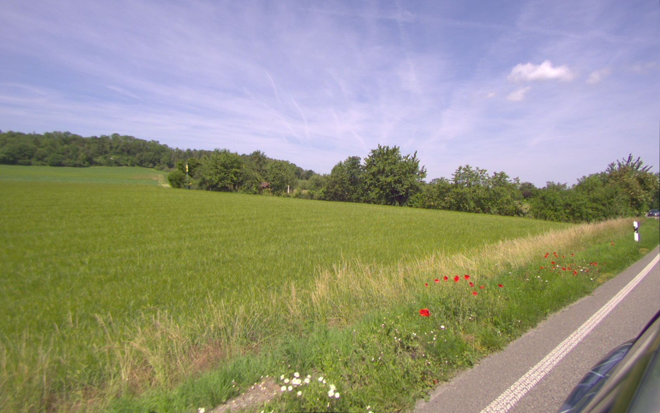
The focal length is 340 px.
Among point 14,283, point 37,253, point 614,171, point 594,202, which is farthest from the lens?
point 614,171

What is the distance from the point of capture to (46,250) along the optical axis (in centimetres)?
1146

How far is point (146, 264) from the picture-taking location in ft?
33.1

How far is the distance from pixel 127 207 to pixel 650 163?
66.7m

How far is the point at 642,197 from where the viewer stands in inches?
1725

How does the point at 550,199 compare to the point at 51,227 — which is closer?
the point at 51,227

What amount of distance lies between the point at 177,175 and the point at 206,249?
54395mm

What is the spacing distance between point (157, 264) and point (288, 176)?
47.9m

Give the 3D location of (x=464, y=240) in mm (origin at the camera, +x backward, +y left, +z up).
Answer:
(-17266, -7011, -1831)

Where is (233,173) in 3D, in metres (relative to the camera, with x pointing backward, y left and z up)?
(-63.28, 16.97, 5.07)

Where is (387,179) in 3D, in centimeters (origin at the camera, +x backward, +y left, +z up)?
(-4937, -890, 319)

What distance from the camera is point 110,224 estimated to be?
17.2 meters

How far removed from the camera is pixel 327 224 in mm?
20901

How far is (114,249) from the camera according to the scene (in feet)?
39.9

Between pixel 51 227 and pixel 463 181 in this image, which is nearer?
pixel 51 227

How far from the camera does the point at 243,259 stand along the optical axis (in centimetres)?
1113

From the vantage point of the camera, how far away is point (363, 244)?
15.0m

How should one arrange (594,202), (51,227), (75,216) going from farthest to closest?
(594,202) > (75,216) > (51,227)

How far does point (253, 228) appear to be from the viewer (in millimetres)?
18097

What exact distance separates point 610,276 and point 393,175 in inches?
1703

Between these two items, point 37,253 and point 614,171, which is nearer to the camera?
point 37,253

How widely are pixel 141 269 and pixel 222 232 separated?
6908 mm

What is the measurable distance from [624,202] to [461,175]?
19.1m
